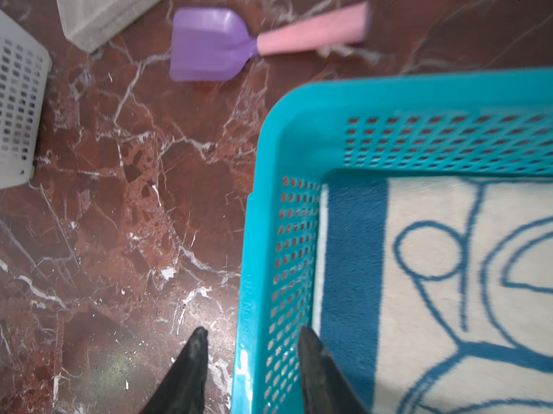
If the blue-bordered towel located at (476,280) were shoved to the left across the picture, would it head toward the edge or the middle?
=> the middle
Where would you grab the blue-bordered towel located at (476,280), its right or left side, to pull it in toward the middle of the image?
=> left
To put the white basket located at (1,103) dead centre, is aiming the camera a bit more to the left the correct fix?
=> yes
